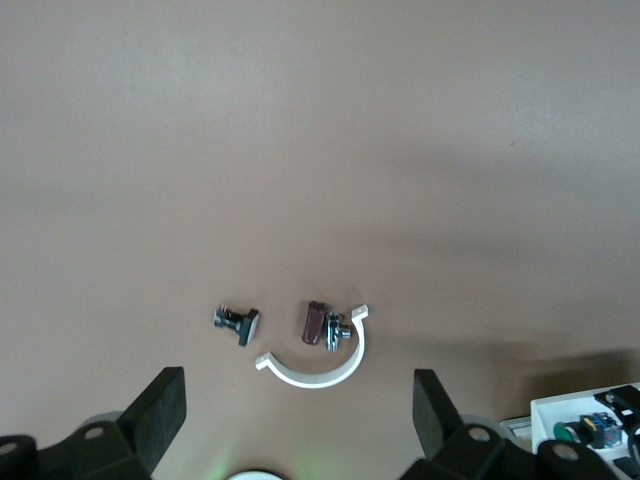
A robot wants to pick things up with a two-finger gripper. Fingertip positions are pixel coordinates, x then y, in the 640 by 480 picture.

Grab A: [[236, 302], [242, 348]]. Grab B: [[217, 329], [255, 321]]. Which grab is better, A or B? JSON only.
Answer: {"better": "A", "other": "finger_hits_object"}

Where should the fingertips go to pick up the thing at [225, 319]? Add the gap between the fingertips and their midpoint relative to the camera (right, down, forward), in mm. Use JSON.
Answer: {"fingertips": [[236, 342], [237, 307]], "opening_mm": 62, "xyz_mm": [-134, 126, 601]}

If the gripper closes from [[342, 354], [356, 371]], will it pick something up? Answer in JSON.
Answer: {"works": true}

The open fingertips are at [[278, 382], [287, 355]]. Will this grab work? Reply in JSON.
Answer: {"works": false, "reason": "off_balance"}

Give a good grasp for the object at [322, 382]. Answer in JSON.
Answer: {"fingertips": [[326, 362], [335, 388]]}

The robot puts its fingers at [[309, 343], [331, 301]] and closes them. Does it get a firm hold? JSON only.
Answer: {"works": true}

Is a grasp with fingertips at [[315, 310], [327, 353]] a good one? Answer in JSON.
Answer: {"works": false, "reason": "finger_hits_object"}

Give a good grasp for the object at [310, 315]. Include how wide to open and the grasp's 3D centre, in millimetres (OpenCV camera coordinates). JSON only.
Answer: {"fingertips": [[323, 350], [327, 299]], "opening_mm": 89, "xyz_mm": [4, 126, 600]}

